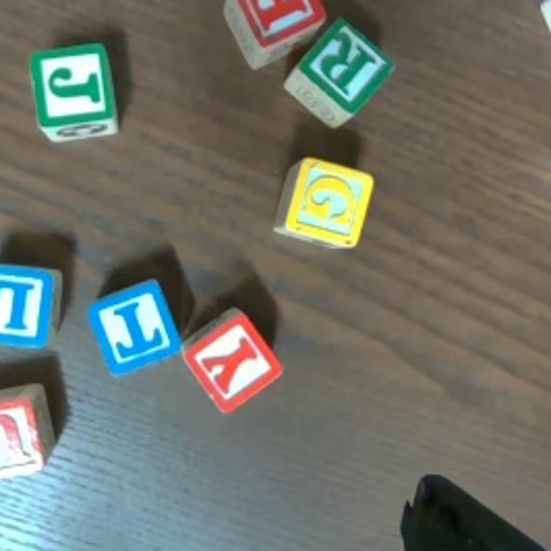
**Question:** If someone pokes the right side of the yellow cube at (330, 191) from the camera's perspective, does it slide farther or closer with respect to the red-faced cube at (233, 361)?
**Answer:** Closer.

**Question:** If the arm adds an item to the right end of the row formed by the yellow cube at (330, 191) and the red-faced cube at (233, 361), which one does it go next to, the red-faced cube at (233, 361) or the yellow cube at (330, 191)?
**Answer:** The yellow cube.

